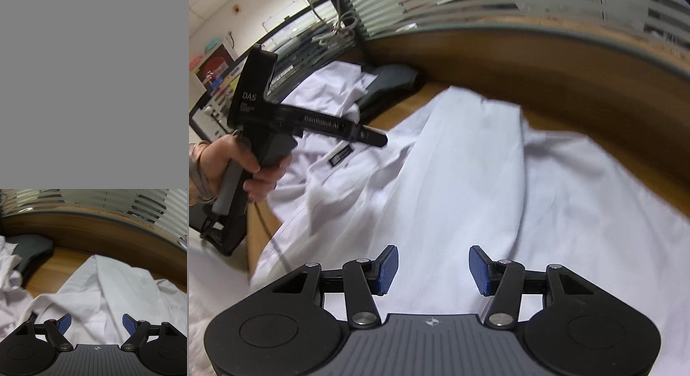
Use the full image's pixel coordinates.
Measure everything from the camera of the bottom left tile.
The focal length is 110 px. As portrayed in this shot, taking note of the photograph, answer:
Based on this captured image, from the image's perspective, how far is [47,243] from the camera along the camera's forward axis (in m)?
0.286

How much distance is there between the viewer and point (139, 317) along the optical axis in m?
0.209

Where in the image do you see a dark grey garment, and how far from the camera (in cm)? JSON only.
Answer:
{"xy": [29, 249], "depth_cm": 24.6}

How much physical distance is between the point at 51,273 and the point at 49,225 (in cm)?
15.3

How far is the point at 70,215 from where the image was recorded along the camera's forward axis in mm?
243

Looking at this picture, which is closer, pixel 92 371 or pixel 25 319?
pixel 92 371

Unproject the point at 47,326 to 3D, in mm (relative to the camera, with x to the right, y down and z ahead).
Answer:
(-41, 38, 83)

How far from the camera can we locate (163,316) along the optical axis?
22.8 cm

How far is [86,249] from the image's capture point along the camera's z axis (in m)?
0.319

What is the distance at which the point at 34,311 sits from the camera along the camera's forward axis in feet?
0.614

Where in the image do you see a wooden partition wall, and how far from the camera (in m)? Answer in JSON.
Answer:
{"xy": [113, 236], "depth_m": 0.268}

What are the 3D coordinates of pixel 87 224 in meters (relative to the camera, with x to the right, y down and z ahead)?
(-0.018, -0.156, 0.255)

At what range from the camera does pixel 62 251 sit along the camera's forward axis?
12.68 inches

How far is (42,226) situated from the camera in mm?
277

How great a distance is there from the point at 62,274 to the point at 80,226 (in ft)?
0.459

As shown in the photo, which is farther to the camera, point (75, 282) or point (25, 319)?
point (75, 282)

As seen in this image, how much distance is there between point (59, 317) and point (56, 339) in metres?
0.149

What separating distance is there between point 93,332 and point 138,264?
0.824 ft

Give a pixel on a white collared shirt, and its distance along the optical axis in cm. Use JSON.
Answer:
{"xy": [113, 286], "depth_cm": 23.5}

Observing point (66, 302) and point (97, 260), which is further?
point (97, 260)

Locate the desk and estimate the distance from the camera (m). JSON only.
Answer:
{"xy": [52, 269], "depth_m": 0.277}
